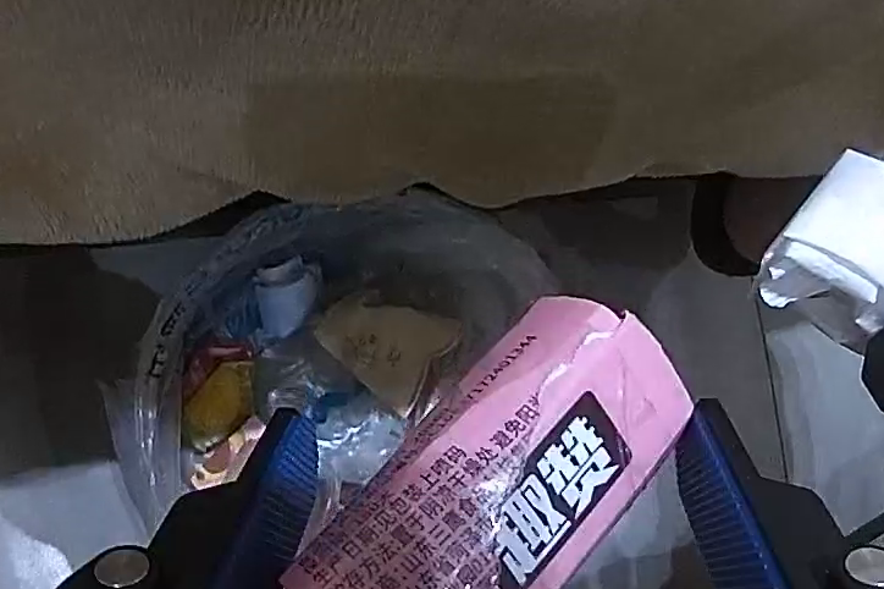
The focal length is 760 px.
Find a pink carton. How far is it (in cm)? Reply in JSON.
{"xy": [495, 499], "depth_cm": 9.1}
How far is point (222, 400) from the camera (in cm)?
44.6
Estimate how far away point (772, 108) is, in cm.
20.6
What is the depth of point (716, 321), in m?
0.62
